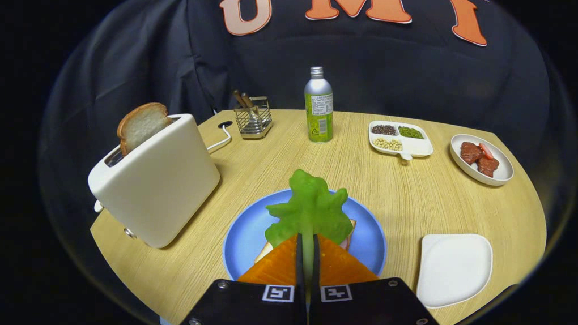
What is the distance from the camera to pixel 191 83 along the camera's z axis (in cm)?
80.1

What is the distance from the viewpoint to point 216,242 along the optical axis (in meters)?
0.25

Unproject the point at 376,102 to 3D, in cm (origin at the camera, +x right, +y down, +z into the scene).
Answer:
(31.7, -25.5, 59.6)

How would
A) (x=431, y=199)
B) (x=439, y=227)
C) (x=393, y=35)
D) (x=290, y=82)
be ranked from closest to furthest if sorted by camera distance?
(x=439, y=227) < (x=431, y=199) < (x=393, y=35) < (x=290, y=82)

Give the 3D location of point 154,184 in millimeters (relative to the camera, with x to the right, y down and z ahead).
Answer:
(-194, 35, 214)

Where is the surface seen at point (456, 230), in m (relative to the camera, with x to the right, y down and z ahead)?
(0.257, 0.125, 0.181)

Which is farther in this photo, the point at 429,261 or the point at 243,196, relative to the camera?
the point at 243,196

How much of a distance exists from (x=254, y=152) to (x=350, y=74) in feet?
1.52

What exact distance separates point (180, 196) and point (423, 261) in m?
0.37

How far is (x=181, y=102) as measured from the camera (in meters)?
0.81

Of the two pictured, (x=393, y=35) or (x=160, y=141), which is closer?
(x=160, y=141)

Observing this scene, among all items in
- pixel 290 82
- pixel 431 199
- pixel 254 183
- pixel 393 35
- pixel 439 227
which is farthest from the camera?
pixel 290 82

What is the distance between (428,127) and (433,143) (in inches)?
4.48

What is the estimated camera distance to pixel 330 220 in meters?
0.17

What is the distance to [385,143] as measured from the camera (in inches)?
15.59

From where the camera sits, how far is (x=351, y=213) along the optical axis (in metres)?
0.25

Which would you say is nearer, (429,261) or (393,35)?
(429,261)

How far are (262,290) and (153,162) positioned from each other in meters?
0.24

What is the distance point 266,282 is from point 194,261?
0.23m

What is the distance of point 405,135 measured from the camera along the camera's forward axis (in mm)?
412

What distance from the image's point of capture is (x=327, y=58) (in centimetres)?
56.4

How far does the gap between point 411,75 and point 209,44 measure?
0.95 meters

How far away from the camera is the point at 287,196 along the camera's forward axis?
0.28 metres
